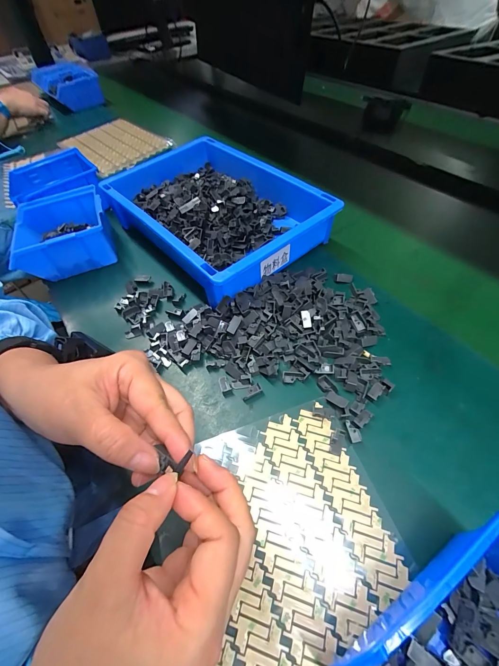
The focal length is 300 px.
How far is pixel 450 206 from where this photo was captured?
20.47 inches

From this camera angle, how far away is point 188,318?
367 mm

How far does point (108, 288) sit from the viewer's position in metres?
0.42

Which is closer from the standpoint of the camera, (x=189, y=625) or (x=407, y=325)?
(x=189, y=625)

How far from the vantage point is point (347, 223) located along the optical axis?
470 mm

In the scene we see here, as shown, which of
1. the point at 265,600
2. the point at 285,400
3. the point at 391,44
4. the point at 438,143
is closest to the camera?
the point at 265,600

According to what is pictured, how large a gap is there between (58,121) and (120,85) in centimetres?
20.2

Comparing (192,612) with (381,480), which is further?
(381,480)

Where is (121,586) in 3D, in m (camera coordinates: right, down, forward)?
(-0.053, 0.104, 0.123)

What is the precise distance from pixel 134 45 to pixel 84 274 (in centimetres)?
102.6

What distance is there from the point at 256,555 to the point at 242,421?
109mm

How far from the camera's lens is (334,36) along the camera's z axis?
2.545 ft

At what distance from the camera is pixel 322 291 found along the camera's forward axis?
0.36m

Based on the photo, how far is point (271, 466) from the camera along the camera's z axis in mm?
272

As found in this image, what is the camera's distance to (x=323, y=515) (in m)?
0.25

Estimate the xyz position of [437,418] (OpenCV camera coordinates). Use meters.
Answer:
(0.179, 0.081, 0.284)

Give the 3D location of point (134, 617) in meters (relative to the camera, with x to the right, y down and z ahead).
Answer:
(-0.047, 0.117, 0.123)

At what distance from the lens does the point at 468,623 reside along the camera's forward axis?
0.622ft

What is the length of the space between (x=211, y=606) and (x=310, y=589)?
136 mm

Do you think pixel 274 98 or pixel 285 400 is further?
pixel 274 98

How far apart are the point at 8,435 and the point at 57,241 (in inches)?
10.75

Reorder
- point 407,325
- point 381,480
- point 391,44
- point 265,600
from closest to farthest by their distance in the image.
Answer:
point 265,600 → point 381,480 → point 407,325 → point 391,44

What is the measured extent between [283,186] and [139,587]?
45.8 centimetres
